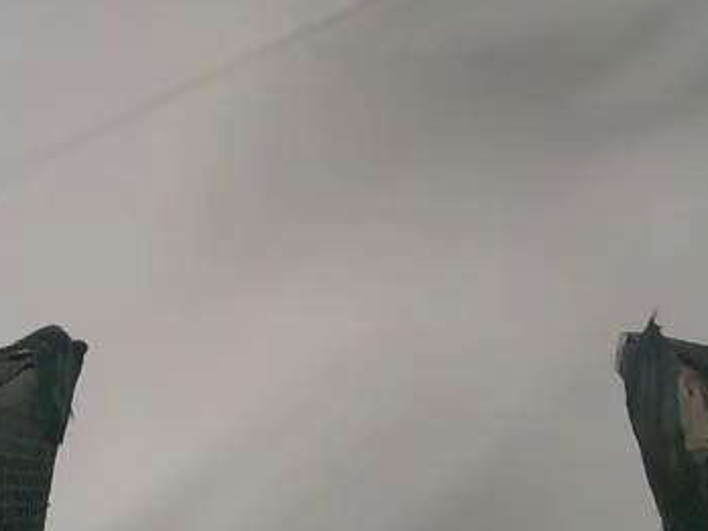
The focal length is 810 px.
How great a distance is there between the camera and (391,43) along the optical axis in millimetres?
352

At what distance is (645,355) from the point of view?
89 millimetres

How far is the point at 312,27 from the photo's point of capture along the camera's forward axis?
1.185ft

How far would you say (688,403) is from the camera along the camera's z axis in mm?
85

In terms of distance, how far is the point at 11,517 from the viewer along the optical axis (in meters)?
0.08
